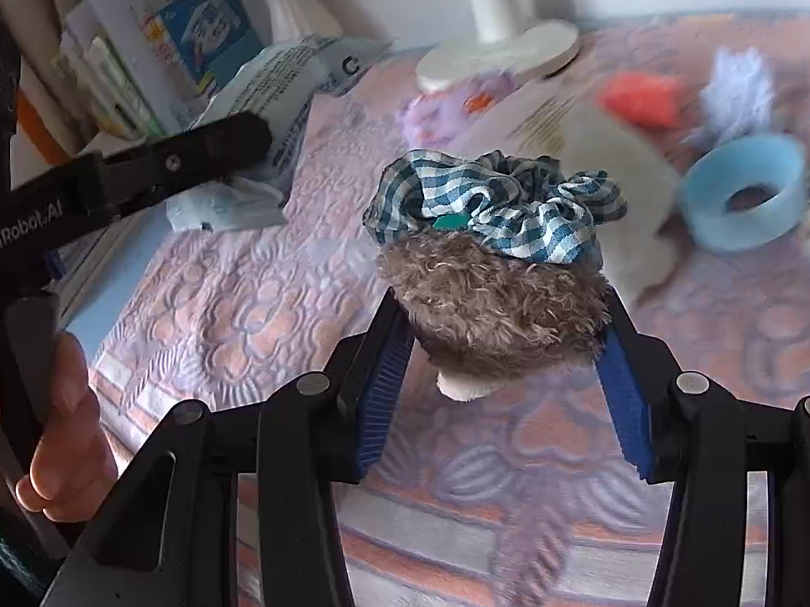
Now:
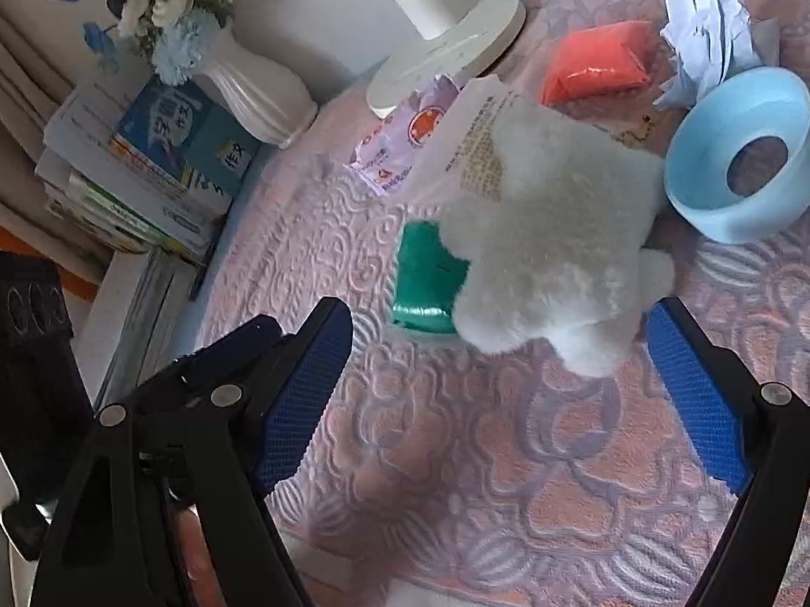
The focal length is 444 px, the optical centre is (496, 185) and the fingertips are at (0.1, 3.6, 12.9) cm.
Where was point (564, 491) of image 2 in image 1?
[554, 415]
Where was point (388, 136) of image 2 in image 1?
[444, 103]
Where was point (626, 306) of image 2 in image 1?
[634, 276]
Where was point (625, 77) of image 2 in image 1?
[659, 118]
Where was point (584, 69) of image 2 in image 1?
[629, 101]
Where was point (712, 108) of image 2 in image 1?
[728, 153]
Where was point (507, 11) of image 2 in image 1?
[566, 39]
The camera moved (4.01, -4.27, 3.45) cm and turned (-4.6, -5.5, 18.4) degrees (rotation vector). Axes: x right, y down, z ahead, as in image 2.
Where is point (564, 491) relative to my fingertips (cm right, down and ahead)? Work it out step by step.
Same point in image 1: (554, 415)
Lens distortion: too large to triangulate
Depth by eye ≈ 12.9 cm
Right of the camera ≈ 2.4 cm
Down from the camera ≈ 10.9 cm
Offset = (right, down, depth) - fingertips = (2.4, 10.9, 12.9) - (0.1, 3.6, 12.9) = (2.3, 7.3, 0.0) cm
Would closing now pinch that exact spot? no
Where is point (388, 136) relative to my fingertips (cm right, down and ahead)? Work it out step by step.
Same point in image 1: (444, 103)
Lens distortion: small
With the camera's turn undone = (444, 103) rotated by (4.6, 5.5, -18.4) degrees = (457, 81)
Shift in x = 457 - 388 = 69 px
Pixels from centre = 457 - 496 = -39 px
Depth = (focal length * move right - pixels from centre * move ahead) / shift = (444 * 4.01 - (-39) * 3.45) / 69 = (1780.44 - (-134.55)) / 69 = 1914.99 / 69 = 27.8 cm
Right of the camera ≈ -7.0 cm
Down from the camera ≈ -3.1 cm
Offset = (right, down, depth) - fingertips = (-7.0, -3.1, 27.8) - (0.1, 3.6, 12.9) = (-7.1, -6.7, 14.9) cm
Would closing now pinch that exact spot? no
